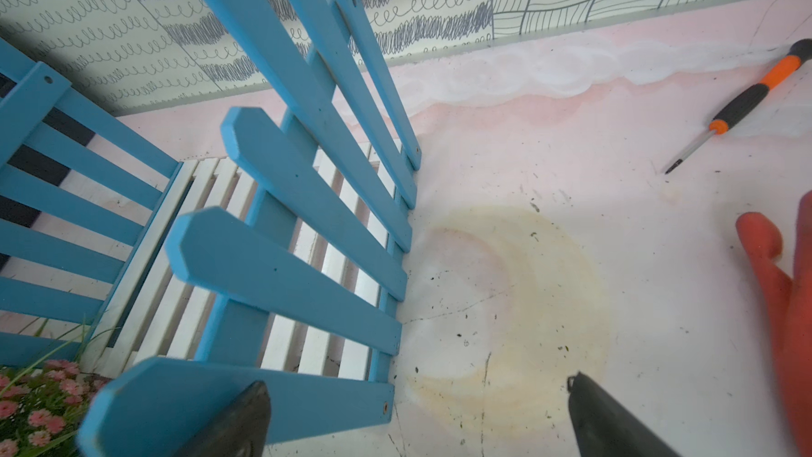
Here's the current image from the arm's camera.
axial distance tip to the orange screwdriver: 6.6 inches.
sideways alignment to the orange screwdriver: 8.9 inches to the right.
Cam view up-or-down from the gripper's centerline for the orange screwdriver: Up.
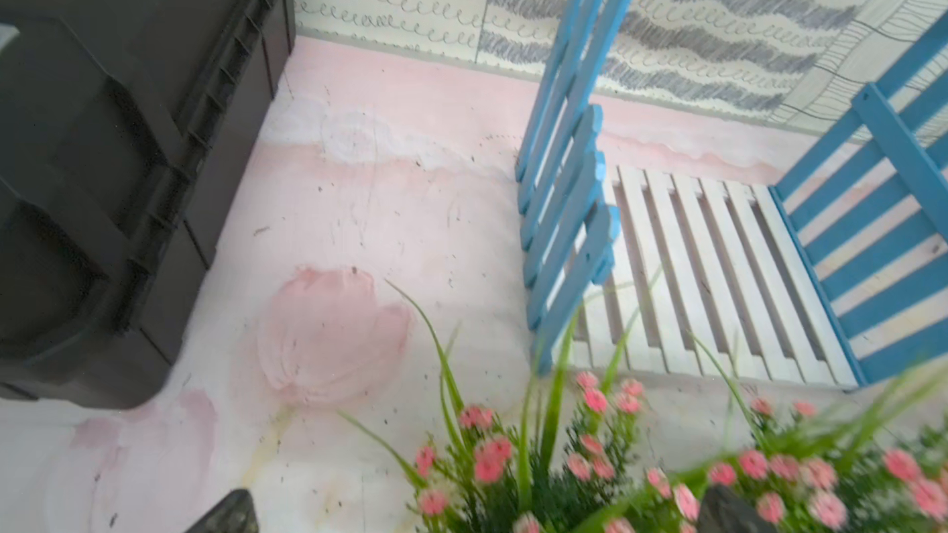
axial distance tip to the black-and-yellow toolbox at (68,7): 6.6 inches.
sideways alignment to the black-and-yellow toolbox: 7.3 inches to the left.
Cam view up-or-down from the gripper's centerline for the black-and-yellow toolbox: Up.
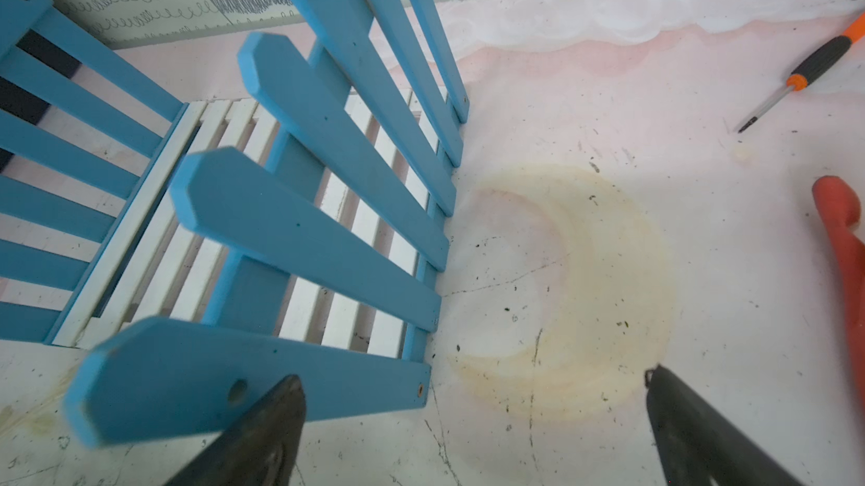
axial distance tip to the orange screwdriver: 7.2 inches.
sideways alignment to the orange screwdriver: 9.5 inches to the right.
Cam view up-or-down from the gripper's centerline for the orange screwdriver: Up.
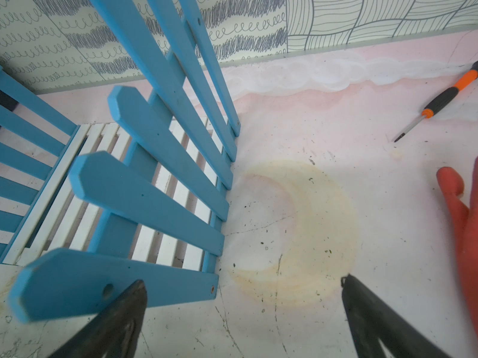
axial distance tip to the orange screwdriver: 6.9 inches.
sideways alignment to the orange screwdriver: 8.6 inches to the right.
Cam view up-or-down from the gripper's centerline for the orange screwdriver: Up.
